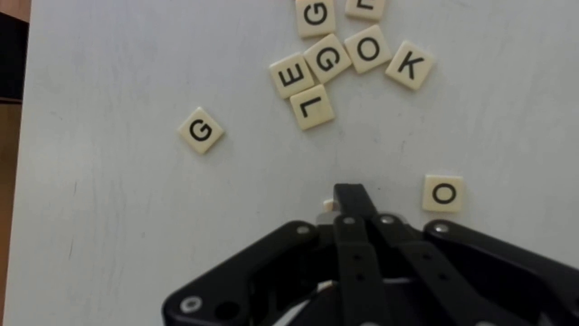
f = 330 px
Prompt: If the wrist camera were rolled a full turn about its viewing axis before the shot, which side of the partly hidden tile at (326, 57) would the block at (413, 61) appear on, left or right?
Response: Right

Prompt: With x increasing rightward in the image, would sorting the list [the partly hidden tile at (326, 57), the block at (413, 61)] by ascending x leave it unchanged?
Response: Yes

